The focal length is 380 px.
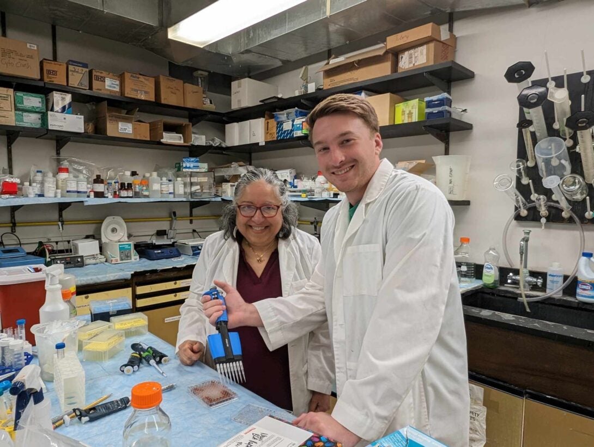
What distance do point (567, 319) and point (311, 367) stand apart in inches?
61.3

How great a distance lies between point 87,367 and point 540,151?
8.00 ft

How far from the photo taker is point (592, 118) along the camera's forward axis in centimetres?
180

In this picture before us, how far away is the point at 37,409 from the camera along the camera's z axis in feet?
2.54

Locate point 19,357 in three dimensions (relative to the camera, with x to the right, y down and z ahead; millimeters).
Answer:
(-834, 404, 1155)

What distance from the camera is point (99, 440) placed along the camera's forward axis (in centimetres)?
90

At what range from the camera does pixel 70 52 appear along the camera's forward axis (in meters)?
3.34

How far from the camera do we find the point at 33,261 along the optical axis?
255 cm

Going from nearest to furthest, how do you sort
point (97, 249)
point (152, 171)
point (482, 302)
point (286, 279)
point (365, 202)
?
point (365, 202) < point (286, 279) < point (482, 302) < point (97, 249) < point (152, 171)

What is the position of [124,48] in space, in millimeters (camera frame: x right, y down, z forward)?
(-1633, -1657, 3643)

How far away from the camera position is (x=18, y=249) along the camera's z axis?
2.71 meters

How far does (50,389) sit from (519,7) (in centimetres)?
307

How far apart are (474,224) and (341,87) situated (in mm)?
1430

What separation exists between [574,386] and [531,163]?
1271 millimetres

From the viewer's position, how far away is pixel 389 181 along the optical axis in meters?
1.11

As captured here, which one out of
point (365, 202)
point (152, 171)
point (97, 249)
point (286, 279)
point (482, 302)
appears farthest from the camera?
point (152, 171)

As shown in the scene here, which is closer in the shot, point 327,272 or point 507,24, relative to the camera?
point 327,272

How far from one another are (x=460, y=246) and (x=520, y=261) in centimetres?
38

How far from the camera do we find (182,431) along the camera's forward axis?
3.10 ft

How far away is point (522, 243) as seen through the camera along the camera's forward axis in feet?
7.45

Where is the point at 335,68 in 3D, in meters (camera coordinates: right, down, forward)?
(0.31, -1.23, 3.06)

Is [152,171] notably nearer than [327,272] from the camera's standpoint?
No

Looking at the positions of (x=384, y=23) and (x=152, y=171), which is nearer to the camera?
(x=384, y=23)
